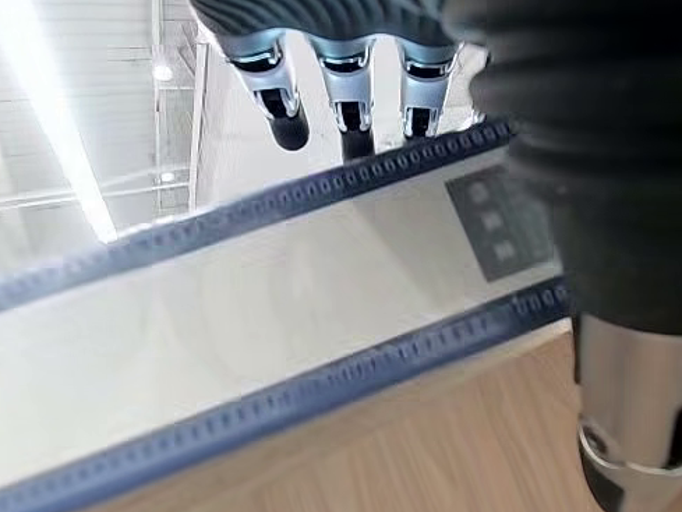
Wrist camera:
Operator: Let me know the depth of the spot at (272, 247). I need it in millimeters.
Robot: ~115 mm
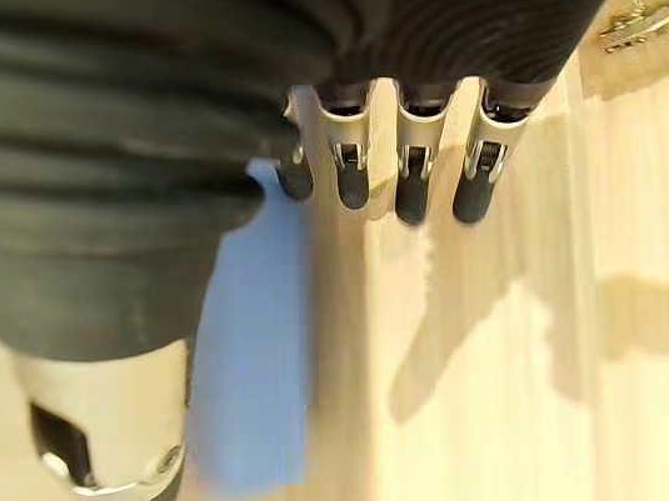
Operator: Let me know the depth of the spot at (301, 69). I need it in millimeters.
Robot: ~65 mm
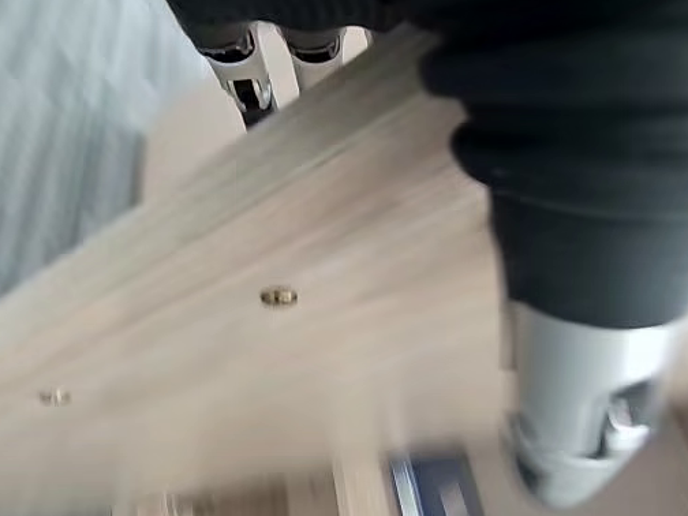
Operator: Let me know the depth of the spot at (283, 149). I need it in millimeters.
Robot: ~88 mm
